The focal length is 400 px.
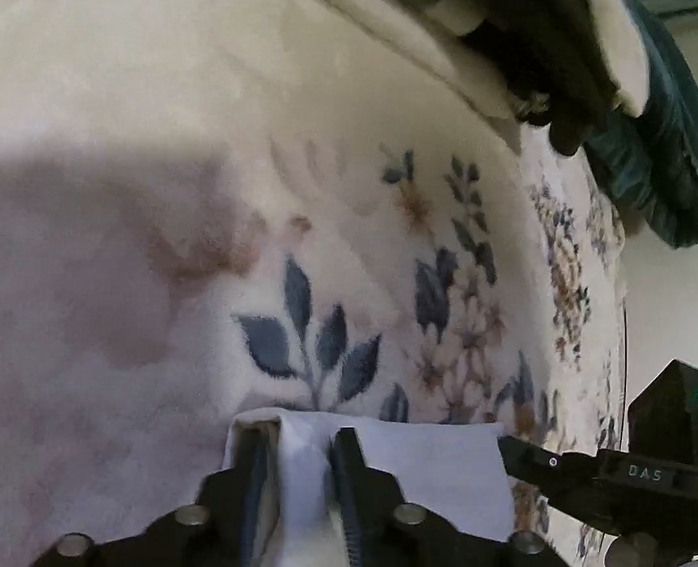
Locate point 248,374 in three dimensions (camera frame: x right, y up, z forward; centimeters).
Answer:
(-3.7, -3.4, 13.9)

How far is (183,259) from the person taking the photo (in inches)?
5.05

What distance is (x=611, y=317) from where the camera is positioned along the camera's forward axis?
602 millimetres

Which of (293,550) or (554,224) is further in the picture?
(554,224)

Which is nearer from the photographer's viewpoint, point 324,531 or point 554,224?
point 324,531

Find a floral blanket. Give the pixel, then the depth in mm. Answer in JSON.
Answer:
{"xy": [99, 111], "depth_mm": 116}

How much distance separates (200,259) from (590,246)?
575 mm

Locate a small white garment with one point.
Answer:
(427, 465)

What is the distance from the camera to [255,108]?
16.4cm

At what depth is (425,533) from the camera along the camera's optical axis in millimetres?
68

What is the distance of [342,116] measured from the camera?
0.670ft

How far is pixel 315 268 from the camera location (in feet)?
0.560

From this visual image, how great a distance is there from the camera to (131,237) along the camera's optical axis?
0.116 meters

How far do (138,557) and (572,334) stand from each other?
1.555ft

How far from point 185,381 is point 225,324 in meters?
0.026

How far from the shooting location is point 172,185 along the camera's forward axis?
0.130 metres

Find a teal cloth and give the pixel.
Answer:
[679,169]

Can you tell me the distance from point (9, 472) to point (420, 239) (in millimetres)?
227

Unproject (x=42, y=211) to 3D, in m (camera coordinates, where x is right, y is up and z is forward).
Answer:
(-0.096, 0.027, 0.096)

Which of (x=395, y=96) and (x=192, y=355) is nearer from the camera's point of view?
(x=192, y=355)
